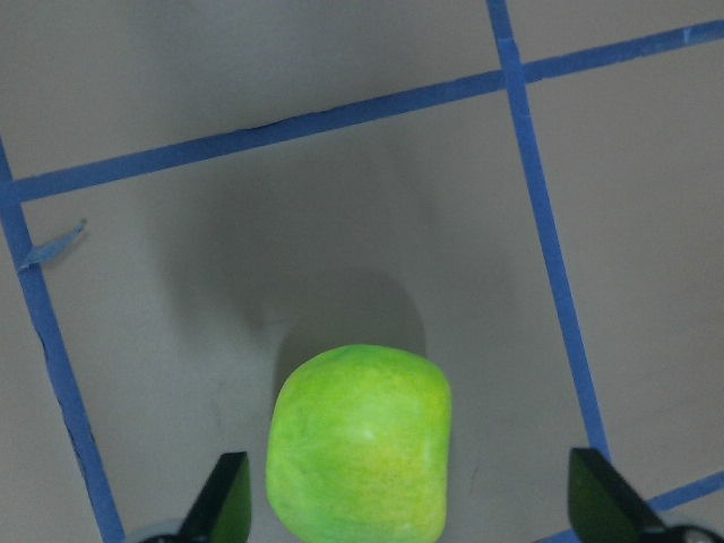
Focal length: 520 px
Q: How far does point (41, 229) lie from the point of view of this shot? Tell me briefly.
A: Relative to the camera, point (41, 229) sits at a depth of 22 centimeters.
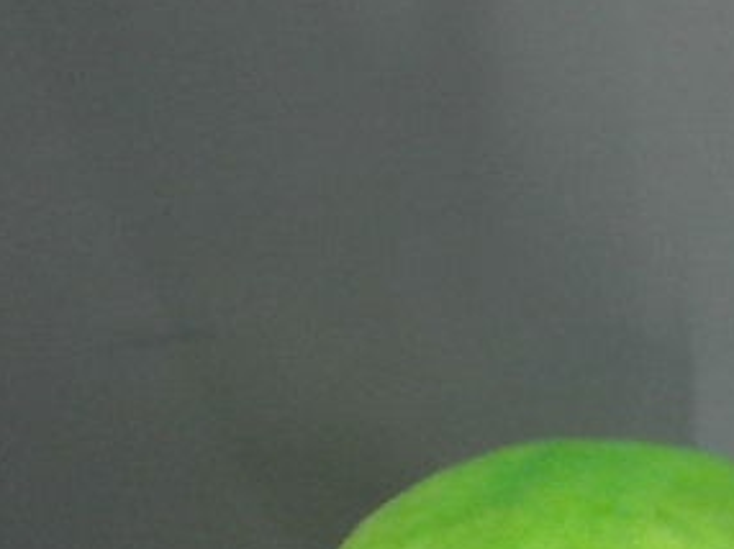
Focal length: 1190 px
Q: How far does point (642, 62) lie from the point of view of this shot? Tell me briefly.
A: Relative to the camera, point (642, 62) sits at a depth of 19 centimeters.
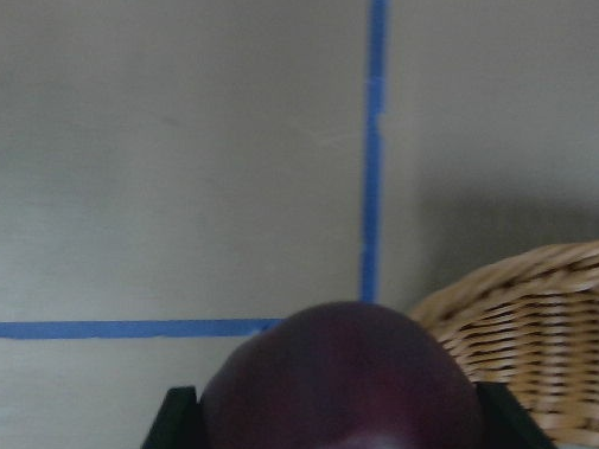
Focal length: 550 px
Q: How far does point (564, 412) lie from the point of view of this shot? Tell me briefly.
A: Relative to the camera, point (564, 412) sits at a depth of 32 centimeters.
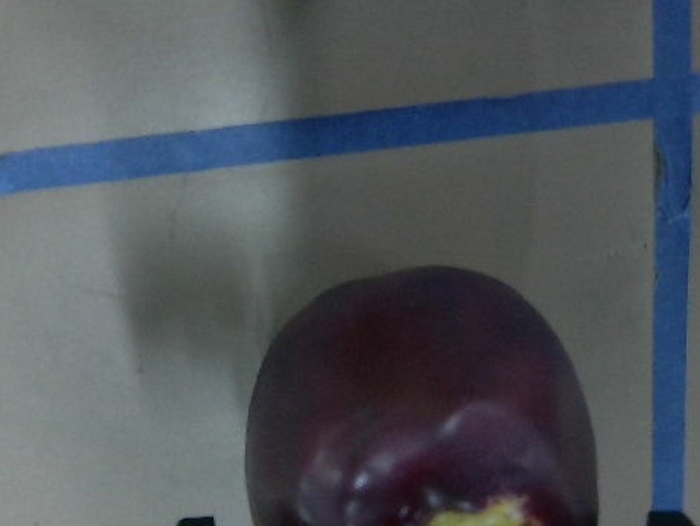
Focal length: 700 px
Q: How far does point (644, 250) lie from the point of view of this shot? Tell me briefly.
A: Relative to the camera, point (644, 250) sits at a depth of 19 centimeters.
